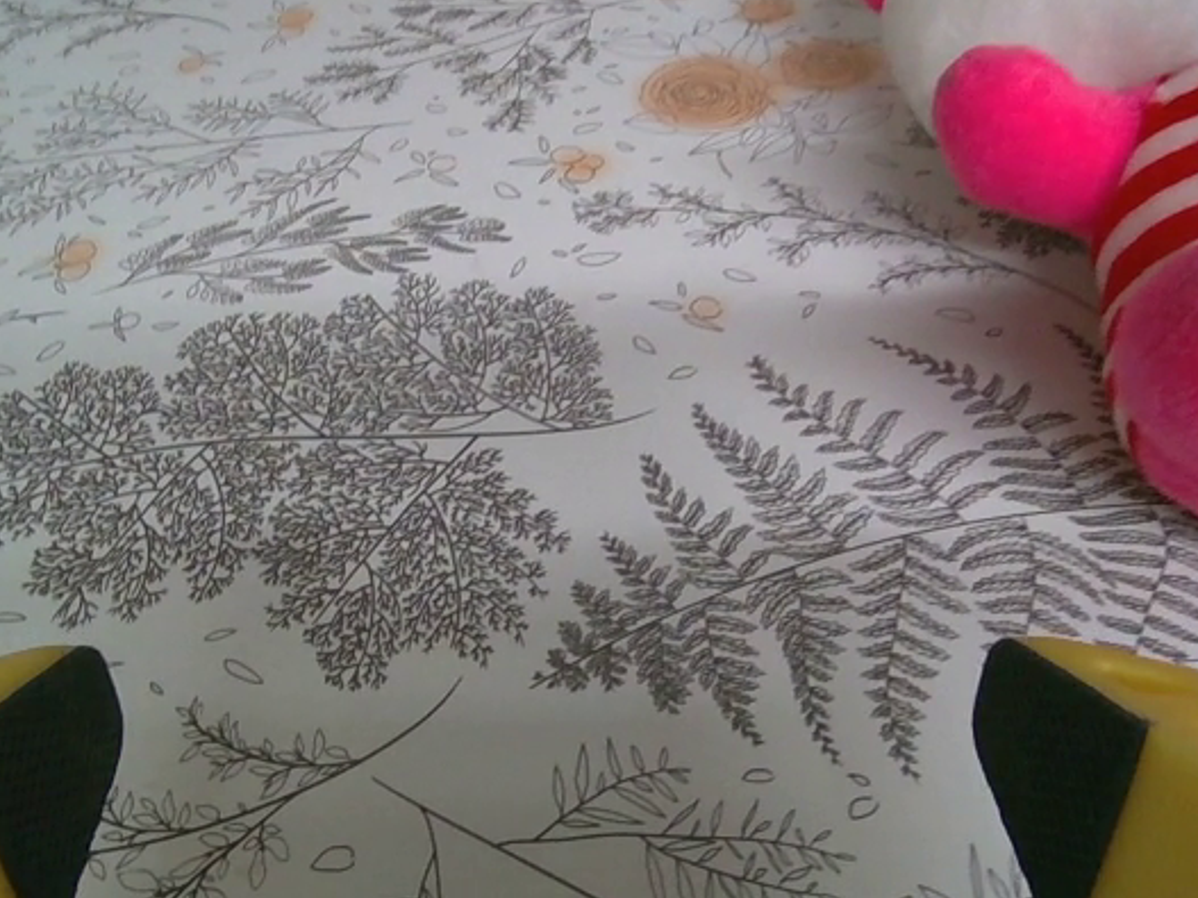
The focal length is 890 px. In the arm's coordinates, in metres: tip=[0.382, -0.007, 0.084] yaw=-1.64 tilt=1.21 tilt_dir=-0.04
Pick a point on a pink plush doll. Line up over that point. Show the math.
Pink plush doll: at (1087, 155)
Spot straight below the gripper: (572, 856)
Offset right in the image ≈ 0.106 m
Offset up in the image ≈ 0.105 m
Image right, in the arm's axes = (cos(yaw), sin(yaw)) = (cos(-1.64), sin(-1.64)) = (-0.069, -0.998)
Image up, in the arm's axes = (-sin(yaw), cos(yaw)) = (0.998, -0.069)
Move = offset right × image right + offset up × image up = 0.106 × (-0.069, -0.998) + 0.105 × (0.998, -0.069) = (0.097, -0.113) m
New position = tip + move = (0.382, -0.007) + (0.097, -0.113) = (0.479, -0.120) m
Distance to move = √(0.097² + (-0.113)²) = 0.149 m
Lined up already (within 0.02 m)? 0.149 ≥ 0.02, so no
